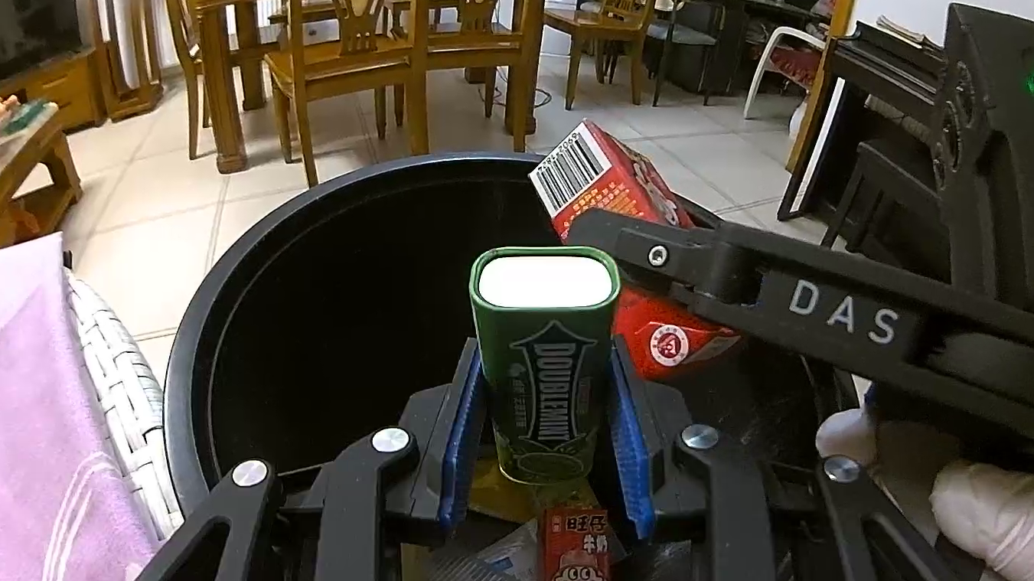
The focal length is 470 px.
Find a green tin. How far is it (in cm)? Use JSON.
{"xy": [546, 376], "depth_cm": 10.4}
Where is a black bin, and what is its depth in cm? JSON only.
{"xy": [197, 337], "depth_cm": 14.0}
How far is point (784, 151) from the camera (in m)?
2.427
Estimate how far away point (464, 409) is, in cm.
9.5
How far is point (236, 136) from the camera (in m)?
1.585
